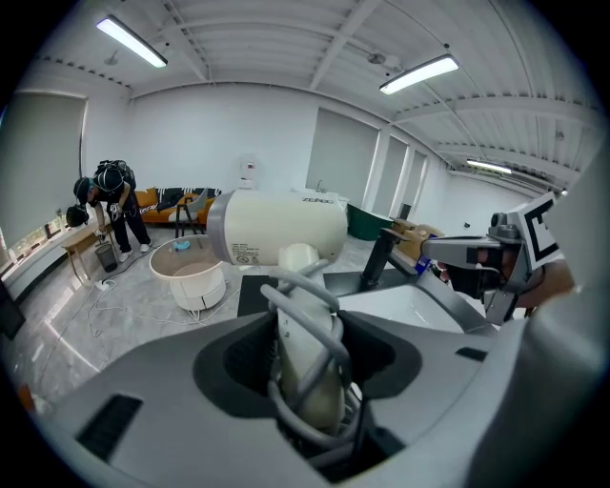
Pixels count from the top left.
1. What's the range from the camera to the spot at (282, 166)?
8.0 ft
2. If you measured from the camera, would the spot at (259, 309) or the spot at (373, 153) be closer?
the spot at (259, 309)
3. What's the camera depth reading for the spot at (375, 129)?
8.2 ft
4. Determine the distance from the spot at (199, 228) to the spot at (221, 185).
3.1 ft
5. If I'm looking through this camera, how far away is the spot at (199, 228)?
6.2 ft
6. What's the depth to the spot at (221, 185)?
7.6 ft
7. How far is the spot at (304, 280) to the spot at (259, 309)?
0.9 ft
